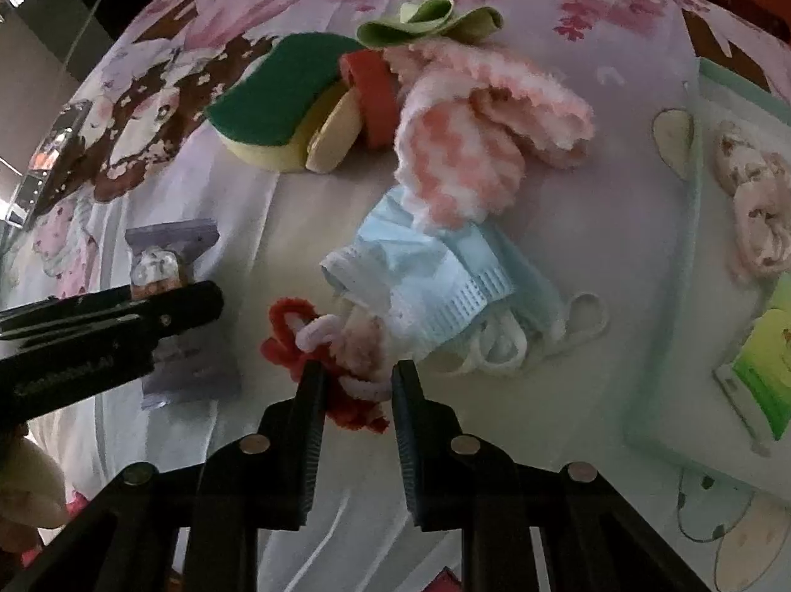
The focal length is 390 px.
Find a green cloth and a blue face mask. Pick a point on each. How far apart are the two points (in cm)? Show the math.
Green cloth: at (418, 25), depth ≈ 14.0 cm
Blue face mask: at (464, 287), depth ≈ 13.0 cm
Gap across the image ≈ 11.0 cm
Depth gap = 14.0 - 13.0 = 1.0 cm
Straight-line distance = √(gap across the image² + depth gap²) = √(11.0² + 1.0²) = 11.0 cm
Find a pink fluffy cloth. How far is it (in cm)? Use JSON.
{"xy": [478, 108], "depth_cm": 15.7}
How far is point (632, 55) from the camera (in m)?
0.19
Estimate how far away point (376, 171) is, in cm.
20.0
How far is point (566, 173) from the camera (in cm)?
17.0
